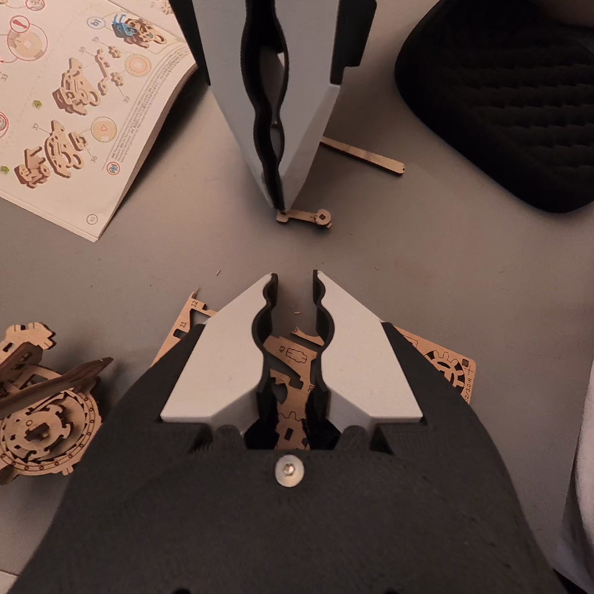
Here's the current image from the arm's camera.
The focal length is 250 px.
[request] Quick one: depth of the laser-cut wooden parts sheet @ (289, 363) (inches)?
[reply] Roughly 5.8 inches.
[request] Estimate depth: the open instruction booklet @ (80, 112). Measure in inches.
[reply] Roughly 5.9 inches.
[request] Which of the spot at (38, 73) and the spot at (586, 70) is at the front, depth-wise?
[reply] The spot at (38, 73).
[request] depth from camera for the thin wooden stick @ (363, 157)
Measure in inches.
[reply] Roughly 6.9 inches.
[request] The spot at (337, 179) — depth (inches)?
[reply] Roughly 6.9 inches.
[request] Find the distance between the spot at (447, 350) and the camera. Measure in inches.
[reply] Roughly 6.3 inches.
